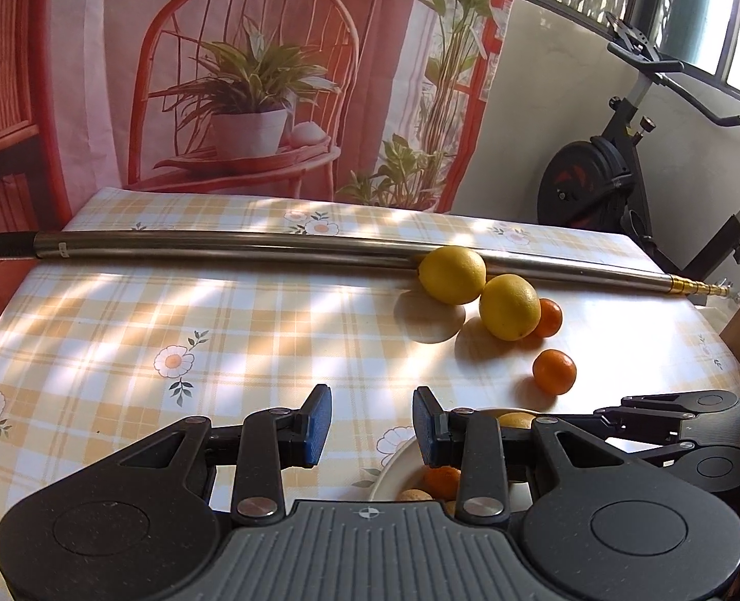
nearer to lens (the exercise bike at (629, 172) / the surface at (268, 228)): The surface at (268, 228).
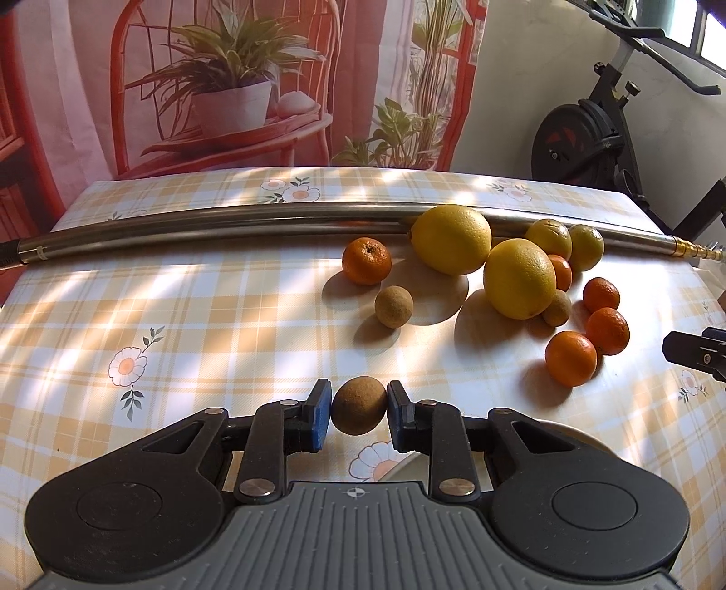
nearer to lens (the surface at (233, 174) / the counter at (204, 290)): The counter at (204, 290).
